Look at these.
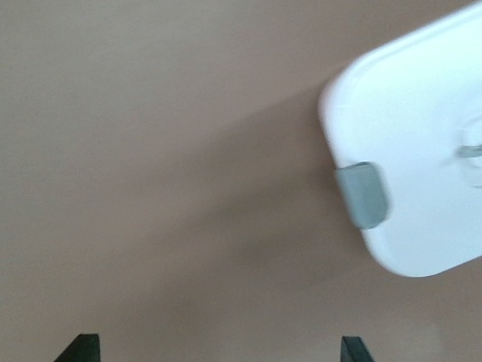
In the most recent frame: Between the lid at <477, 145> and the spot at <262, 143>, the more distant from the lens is the spot at <262, 143>.
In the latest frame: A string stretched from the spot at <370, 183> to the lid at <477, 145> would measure 11.2cm.
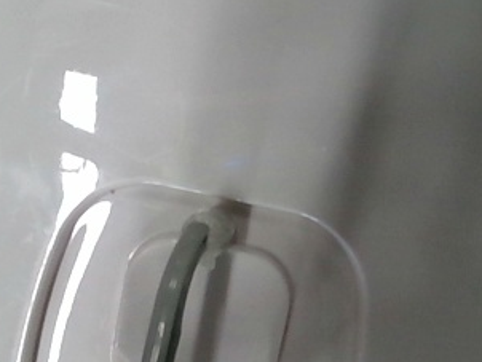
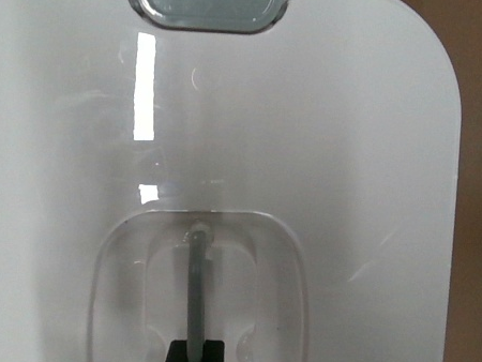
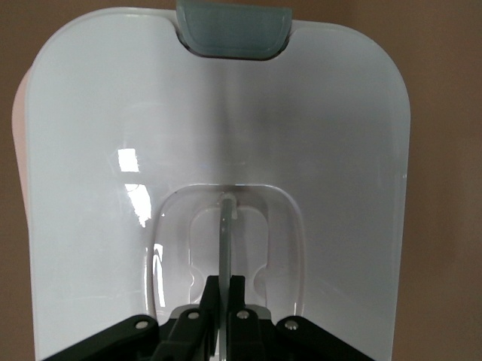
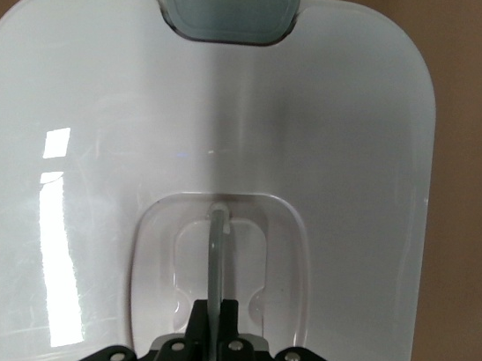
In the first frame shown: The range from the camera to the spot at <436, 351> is 62.3cm.
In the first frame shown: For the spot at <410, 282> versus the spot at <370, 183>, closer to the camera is the spot at <370, 183>.
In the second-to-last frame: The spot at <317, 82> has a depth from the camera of 18.1cm.
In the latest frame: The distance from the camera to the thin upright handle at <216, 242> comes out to 17.1cm.
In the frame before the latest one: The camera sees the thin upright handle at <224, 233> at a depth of 17.1cm.
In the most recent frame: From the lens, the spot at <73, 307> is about 19.0cm away.
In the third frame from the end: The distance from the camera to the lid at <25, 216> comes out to 17.3cm.
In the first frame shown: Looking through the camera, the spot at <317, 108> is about 49.9cm away.
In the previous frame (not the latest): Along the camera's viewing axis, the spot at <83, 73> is 16.9cm out.
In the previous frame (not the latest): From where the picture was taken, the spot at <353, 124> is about 18.9cm away.
